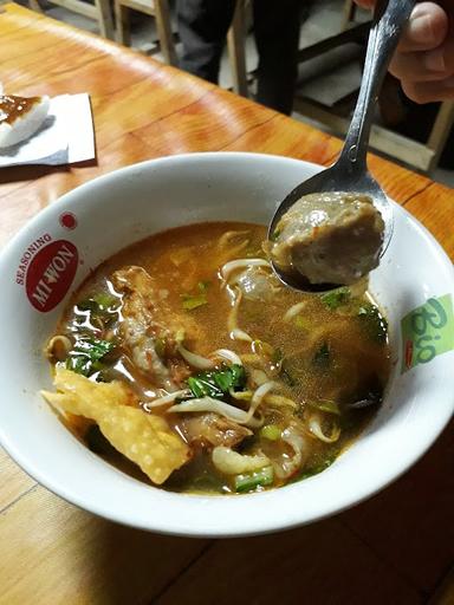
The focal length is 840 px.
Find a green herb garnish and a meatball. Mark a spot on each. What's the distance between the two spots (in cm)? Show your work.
Green herb garnish: at (218, 382), depth ≈ 32.1 cm
Meatball: at (329, 238), depth ≈ 30.3 cm
Offset across the image ≈ 6.7 cm
Depth offset = 32.1 - 30.3 = 1.8 cm
Distance = √(offset across the image² + depth offset²) = √(6.7² + 1.8²) = 6.9 cm
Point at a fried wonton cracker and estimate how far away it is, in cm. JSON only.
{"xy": [121, 422], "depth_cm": 28.3}
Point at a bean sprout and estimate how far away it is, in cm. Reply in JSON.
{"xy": [240, 265], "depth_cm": 36.9}
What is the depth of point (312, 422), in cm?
31.3
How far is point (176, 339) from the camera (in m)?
0.335
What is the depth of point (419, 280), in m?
0.313
